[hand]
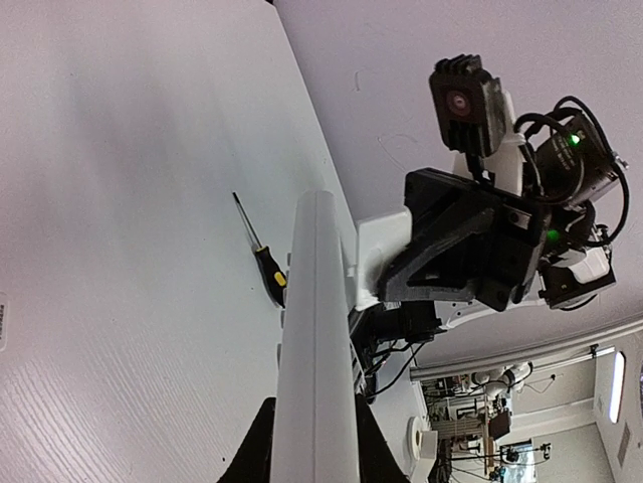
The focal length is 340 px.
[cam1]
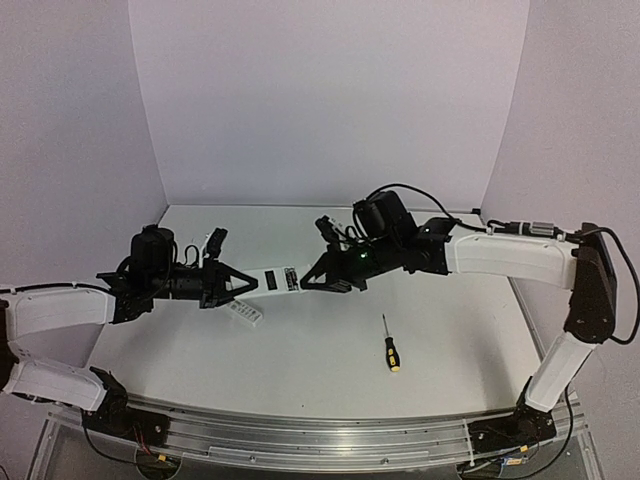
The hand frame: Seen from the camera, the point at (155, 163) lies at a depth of 30.8 cm.
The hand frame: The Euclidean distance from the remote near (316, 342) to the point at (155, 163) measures 29.4 cm.
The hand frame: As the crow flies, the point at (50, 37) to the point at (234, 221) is 28.7 cm.
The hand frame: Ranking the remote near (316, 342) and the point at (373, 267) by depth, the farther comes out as the point at (373, 267).
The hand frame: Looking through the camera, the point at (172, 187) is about 32.1 cm away.
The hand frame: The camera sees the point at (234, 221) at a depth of 39.9 cm.
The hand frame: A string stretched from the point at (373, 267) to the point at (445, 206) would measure 7.4 cm.
